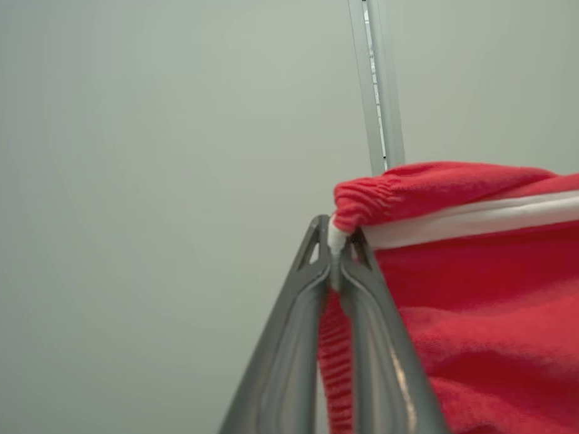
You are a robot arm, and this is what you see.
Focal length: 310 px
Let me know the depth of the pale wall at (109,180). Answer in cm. approx. 53.6 cm
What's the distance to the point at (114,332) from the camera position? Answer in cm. approx. 56.2 cm
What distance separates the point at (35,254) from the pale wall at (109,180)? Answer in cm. approx. 17.8 cm
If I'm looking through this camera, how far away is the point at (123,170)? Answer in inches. approx. 21.0 in
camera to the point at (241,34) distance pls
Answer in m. approx. 0.513 m
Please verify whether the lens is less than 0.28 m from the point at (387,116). no
